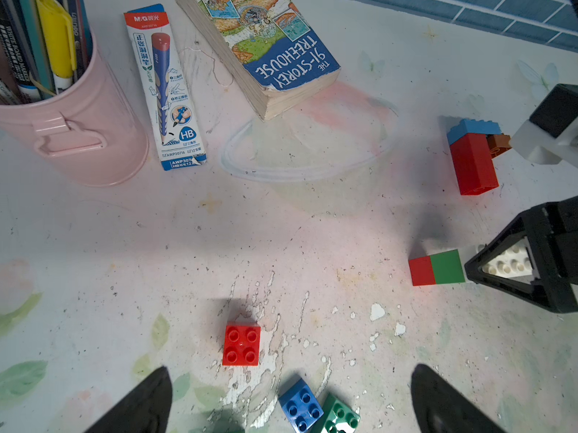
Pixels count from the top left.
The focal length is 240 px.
A crop window starts centred on the image; to move it farther from the red long brick at pixel (472, 167), should it slide left or right? Return JSON. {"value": "left"}
If this photo were printed and then turned round through a half circle, which side would the brown brick at pixel (500, 143) be on, right or left? Return JSON. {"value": "left"}
Which gripper side, left or right, should face away from the red long brick at pixel (472, 167) for a sideways push, as the camera sees it? Return JSON. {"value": "left"}
